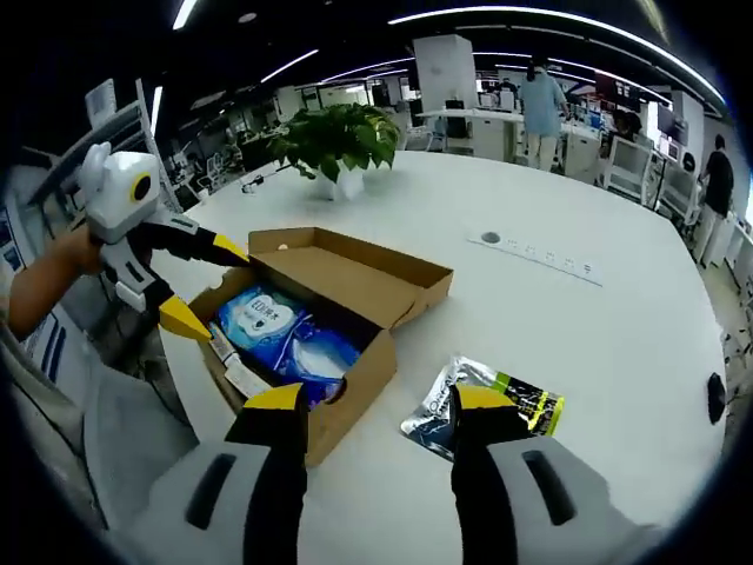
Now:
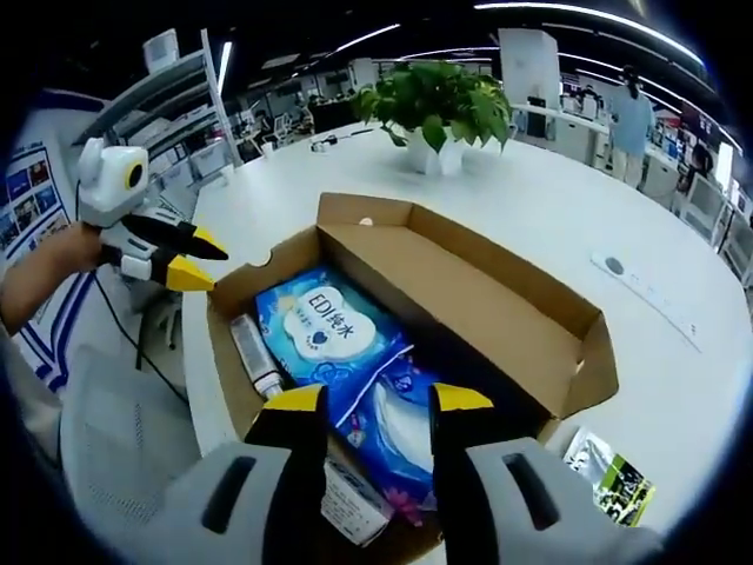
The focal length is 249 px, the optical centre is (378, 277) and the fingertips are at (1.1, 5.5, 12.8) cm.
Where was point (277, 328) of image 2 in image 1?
[233, 327]
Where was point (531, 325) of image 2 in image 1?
[391, 289]
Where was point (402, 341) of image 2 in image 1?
[305, 313]
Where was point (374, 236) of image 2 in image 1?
[289, 255]
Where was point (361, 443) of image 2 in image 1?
[285, 372]
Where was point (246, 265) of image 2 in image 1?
[207, 289]
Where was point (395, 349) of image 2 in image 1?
[301, 318]
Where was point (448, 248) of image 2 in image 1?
[343, 255]
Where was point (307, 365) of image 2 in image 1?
[254, 341]
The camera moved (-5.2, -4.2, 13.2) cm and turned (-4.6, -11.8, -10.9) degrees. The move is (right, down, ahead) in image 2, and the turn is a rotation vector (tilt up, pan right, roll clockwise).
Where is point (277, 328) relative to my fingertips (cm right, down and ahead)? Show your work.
Match in image 1: (233, 327)
Lens distortion: noticeable, but triangulation still works here
Without the rotation = (233, 327) rotated by (4.6, 11.8, 10.9) degrees = (292, 282)
Disparity in y = 282 − 328 = -46 px
Pixels from centre = 282 − 277 = 5 px
Depth = (focal length × move down − pixels from centre × move ahead) ÷ disparity = (249 × (-4.2) − 5 × 13.2) ÷ (-46) = (-1045.8 − 66) ÷ (-46) = -1111.8 ÷ (-46) = 24.2 cm
Right of the camera ≈ -10.6 cm
Down from the camera ≈ 5.4 cm
Offset = (right, down, depth) − fingertips = (-10.6, 5.4, 24.2) − (1.1, 5.5, 12.8) = (-11.7, -0.1, 11.4) cm
If I closed now, would that point be between the fingertips? no
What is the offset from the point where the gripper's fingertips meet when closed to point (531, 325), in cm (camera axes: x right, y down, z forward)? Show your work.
Match in image 1: (391, 289)
Lens distortion: too large to triangulate
Depth by eye ≈ 19.0 cm
Right of the camera ≈ 13.8 cm
Down from the camera ≈ 4.3 cm
Offset = (right, down, depth) − fingertips = (13.8, 4.3, 19.0) − (1.1, 5.5, 12.8) = (12.7, -1.2, 6.2) cm
If I closed now, would that point be between the fingertips? no
